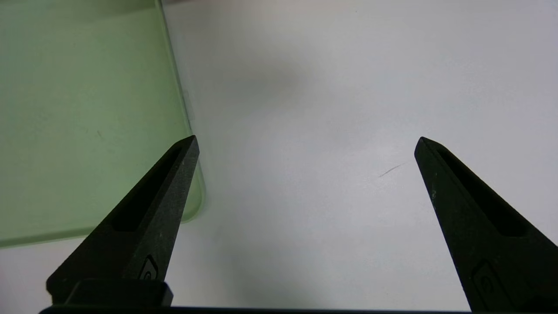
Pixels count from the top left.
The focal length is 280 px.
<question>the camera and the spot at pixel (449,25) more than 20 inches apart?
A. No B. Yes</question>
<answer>A. No</answer>
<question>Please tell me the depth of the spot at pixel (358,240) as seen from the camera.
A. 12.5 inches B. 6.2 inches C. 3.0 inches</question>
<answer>A. 12.5 inches</answer>
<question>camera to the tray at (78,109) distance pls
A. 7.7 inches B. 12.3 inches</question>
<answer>B. 12.3 inches</answer>
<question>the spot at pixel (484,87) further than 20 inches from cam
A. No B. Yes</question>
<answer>A. No</answer>
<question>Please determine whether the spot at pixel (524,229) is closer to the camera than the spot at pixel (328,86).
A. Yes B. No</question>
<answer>A. Yes</answer>
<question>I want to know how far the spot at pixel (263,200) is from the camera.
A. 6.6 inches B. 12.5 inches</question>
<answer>B. 12.5 inches</answer>
